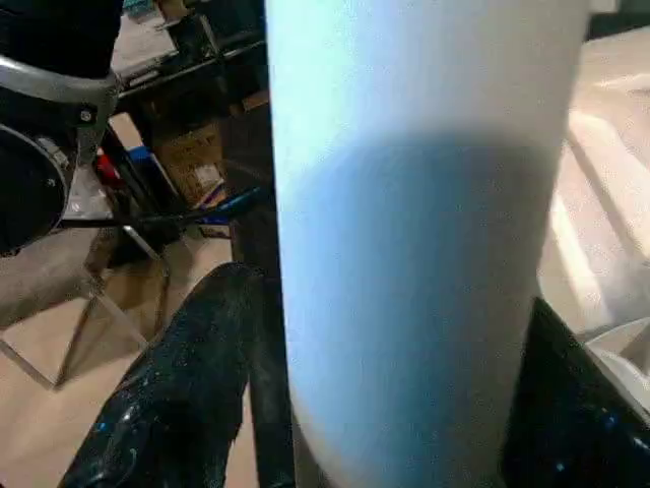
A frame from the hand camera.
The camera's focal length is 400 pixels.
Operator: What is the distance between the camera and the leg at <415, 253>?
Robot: 5.3 centimeters.
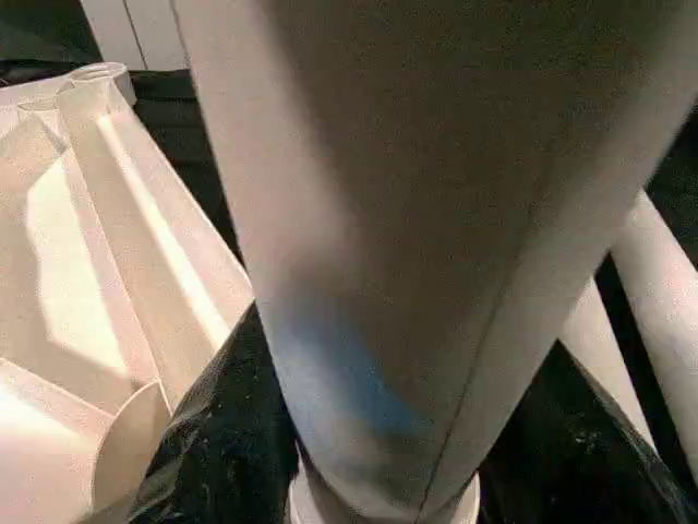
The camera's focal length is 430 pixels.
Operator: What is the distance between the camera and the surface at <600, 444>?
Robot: 6.2 centimeters.
